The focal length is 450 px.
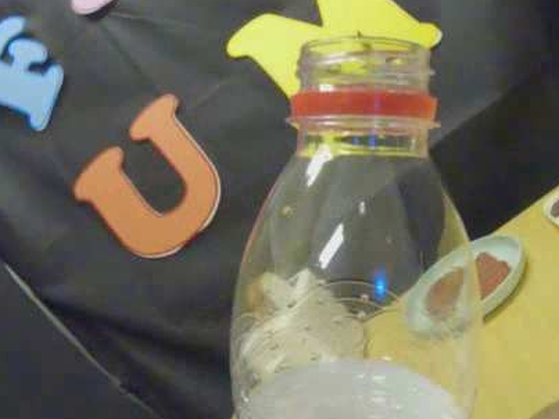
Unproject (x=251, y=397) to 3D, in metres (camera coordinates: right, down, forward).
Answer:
(-0.007, 0.046, 0.090)

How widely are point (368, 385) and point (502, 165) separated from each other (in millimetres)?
751

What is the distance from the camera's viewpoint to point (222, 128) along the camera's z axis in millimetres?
834

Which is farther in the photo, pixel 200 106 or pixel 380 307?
pixel 200 106

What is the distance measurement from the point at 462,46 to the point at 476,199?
31.6cm

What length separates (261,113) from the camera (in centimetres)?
81.5

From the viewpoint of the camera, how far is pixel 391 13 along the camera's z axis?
0.73 meters

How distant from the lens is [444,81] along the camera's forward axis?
72.4cm

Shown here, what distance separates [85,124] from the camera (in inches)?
35.08

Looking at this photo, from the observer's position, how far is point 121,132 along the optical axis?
34.59 inches

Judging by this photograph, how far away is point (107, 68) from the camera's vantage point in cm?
85.8

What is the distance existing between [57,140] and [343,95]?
97.5 centimetres

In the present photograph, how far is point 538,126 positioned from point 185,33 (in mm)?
685

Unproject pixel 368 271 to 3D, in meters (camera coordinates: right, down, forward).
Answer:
(0.017, 0.013, 0.084)

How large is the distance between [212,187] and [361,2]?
18.93 inches

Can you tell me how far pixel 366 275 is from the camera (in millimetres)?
84

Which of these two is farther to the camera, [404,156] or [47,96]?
[47,96]

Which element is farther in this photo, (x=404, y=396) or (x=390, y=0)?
(x=390, y=0)

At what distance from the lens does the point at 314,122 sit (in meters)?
0.09

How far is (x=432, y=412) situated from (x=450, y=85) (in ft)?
2.47

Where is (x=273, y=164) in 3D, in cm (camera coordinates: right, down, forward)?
(-1.1, -9.4, 82.3)
